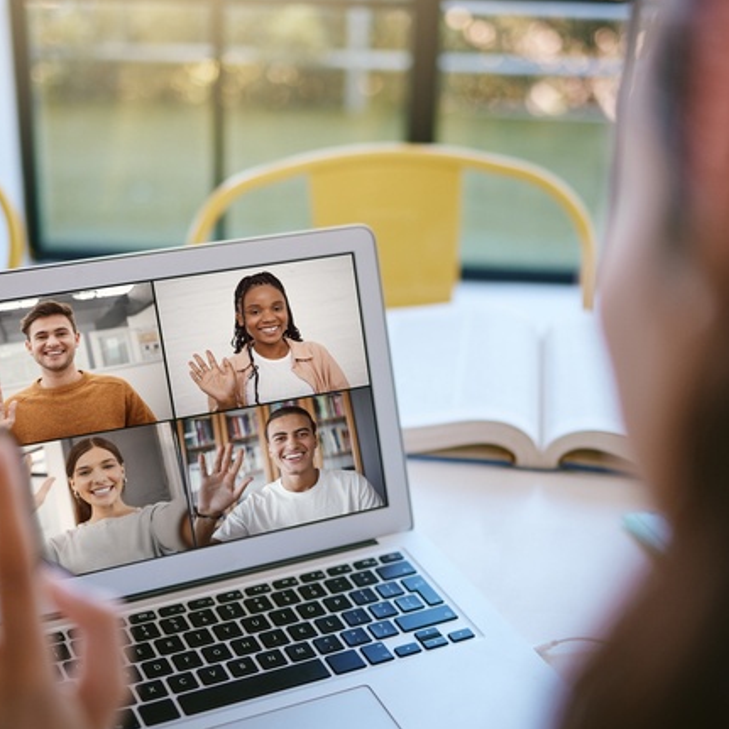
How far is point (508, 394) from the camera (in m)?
1.105
